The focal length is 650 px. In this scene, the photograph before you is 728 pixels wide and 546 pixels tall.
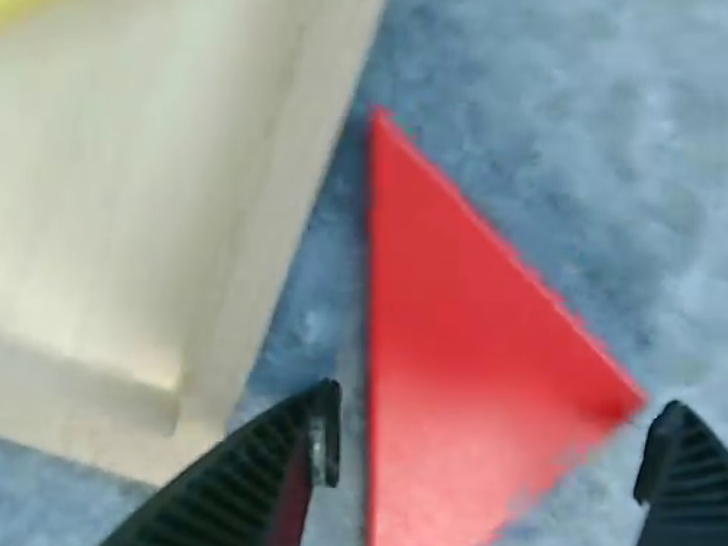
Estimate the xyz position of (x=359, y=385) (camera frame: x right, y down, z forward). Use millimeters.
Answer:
(-1, 21, 122)

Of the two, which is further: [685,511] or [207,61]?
[207,61]

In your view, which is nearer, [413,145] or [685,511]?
[685,511]

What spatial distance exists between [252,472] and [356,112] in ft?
0.20

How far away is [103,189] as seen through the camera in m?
0.11

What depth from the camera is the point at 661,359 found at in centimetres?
12.3

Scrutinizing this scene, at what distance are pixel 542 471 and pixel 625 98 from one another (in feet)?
0.22

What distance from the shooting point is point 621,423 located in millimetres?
117

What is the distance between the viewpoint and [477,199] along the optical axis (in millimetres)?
115

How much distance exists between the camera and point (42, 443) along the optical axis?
0.379ft

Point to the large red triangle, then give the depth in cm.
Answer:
[468,366], 11.2 cm

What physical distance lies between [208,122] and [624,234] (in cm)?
7.5

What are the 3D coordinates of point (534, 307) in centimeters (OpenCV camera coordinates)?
(2.9, 0.6, 11.0)

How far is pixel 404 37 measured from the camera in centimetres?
11.0

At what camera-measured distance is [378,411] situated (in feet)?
0.38

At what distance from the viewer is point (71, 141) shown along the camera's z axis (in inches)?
4.38

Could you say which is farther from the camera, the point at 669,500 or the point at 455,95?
the point at 455,95

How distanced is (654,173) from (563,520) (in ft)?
0.23
